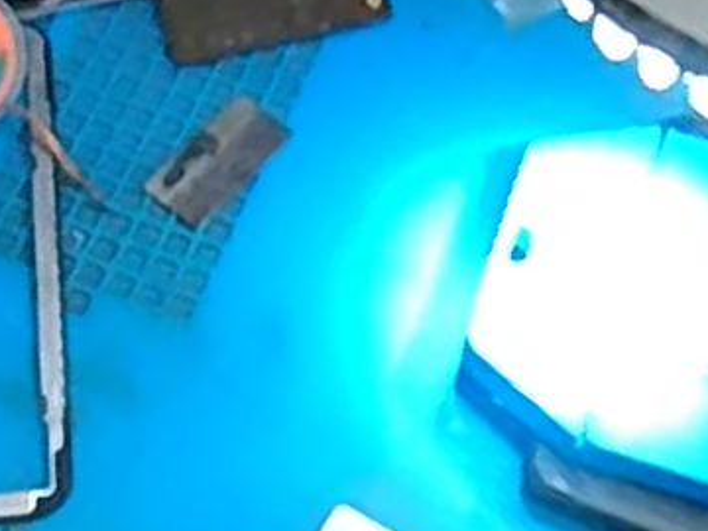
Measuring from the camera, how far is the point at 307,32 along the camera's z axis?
0.388 metres

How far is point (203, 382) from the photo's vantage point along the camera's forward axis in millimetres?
336

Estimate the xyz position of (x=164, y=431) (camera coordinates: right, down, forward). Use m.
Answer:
(-0.044, 0.038, 0.328)

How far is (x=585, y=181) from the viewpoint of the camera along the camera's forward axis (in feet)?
1.127

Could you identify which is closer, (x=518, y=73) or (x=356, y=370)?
(x=356, y=370)

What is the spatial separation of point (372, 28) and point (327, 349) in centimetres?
9.7

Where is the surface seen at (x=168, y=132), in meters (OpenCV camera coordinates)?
(-0.048, -0.034, 0.369)

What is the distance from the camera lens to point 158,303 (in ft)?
1.131

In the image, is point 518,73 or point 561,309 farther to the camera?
point 518,73

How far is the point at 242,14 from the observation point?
38.7 centimetres

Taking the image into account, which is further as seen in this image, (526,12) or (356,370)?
(526,12)

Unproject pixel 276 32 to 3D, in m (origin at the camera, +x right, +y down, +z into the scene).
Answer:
(-0.021, -0.063, 0.386)

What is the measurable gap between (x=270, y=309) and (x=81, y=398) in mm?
51

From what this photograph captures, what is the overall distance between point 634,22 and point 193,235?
0.167 meters

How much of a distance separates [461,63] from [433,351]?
0.284 feet

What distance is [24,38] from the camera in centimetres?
37.3

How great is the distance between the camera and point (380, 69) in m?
0.384

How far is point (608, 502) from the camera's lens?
314 millimetres

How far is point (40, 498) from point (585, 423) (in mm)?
120

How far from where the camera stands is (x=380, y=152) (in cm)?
37.2
